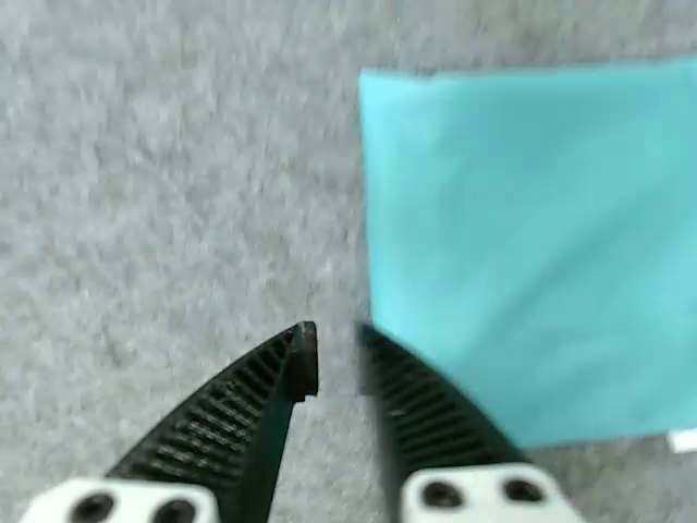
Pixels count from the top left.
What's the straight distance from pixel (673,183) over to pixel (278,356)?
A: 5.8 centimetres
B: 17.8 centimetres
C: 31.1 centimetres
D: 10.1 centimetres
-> B
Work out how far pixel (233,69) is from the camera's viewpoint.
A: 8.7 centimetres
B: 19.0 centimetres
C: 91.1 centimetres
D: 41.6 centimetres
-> B
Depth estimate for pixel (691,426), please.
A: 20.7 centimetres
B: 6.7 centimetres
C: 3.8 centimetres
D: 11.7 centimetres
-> A
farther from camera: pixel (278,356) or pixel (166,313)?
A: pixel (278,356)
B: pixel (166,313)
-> B
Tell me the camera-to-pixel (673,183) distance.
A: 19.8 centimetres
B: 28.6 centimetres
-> A
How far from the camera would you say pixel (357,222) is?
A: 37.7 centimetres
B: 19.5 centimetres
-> B
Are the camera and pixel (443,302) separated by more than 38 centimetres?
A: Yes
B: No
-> B
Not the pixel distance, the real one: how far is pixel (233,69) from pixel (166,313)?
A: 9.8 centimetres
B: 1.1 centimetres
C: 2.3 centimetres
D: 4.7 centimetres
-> A
